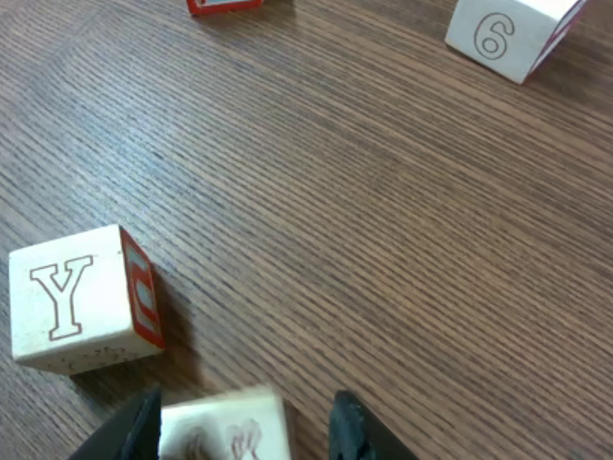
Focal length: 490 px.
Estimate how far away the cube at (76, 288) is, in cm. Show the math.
Real size: about 3.5 cm
Endpoints: (64, 238), (95, 367)
Size in pixels = sqrt((95 - 64)^2 + (367 - 238)^2) = 133 px
Depth = focal length * real size / size in pixels = 490 * 3.5 / 133 = 12.9 cm
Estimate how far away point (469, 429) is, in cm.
12.6
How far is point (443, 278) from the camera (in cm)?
14.2
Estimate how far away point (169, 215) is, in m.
0.16
